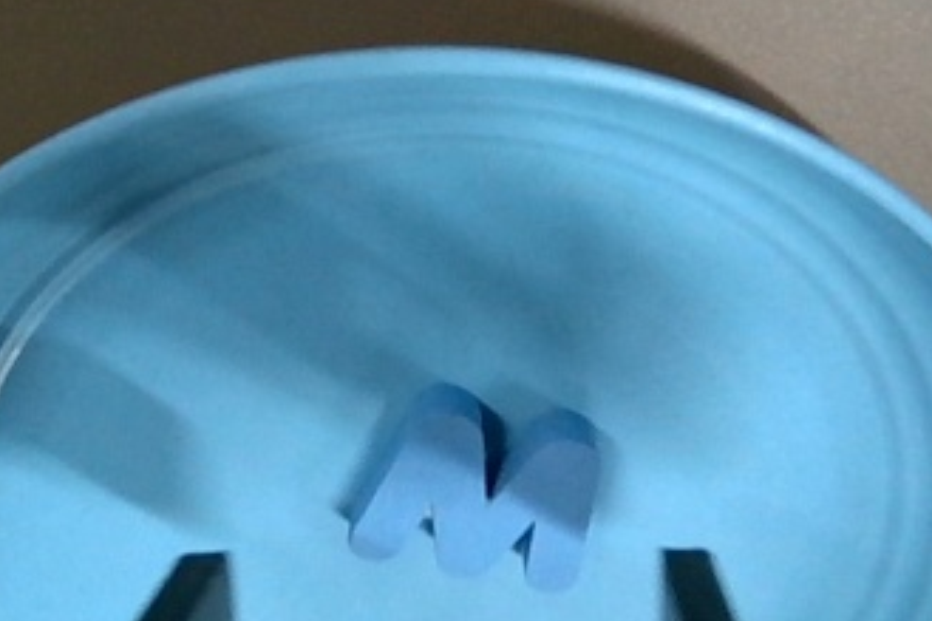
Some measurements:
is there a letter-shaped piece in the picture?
yes, there is

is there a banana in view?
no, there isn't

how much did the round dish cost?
can't tell from a photo

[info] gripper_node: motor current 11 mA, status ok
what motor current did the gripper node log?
11 mA

Work out how the tool tip must move in its own frame to touch the blue plate at <35, 361>. Give it in mm. Number only. Positive means right and up and forward.
-60, 35, 1

